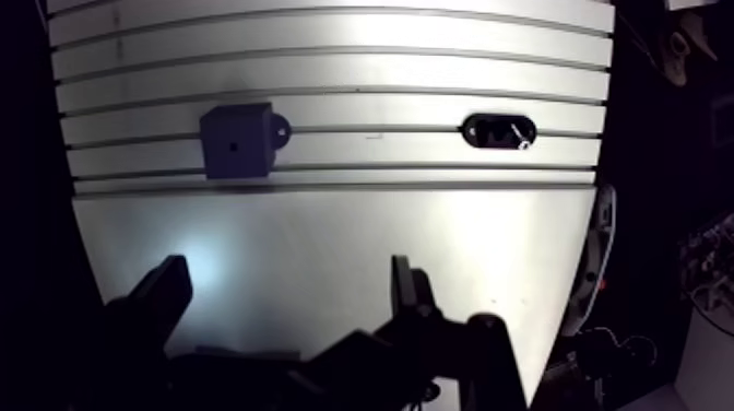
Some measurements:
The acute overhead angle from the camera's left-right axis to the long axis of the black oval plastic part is 4 degrees.
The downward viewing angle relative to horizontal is 68 degrees.
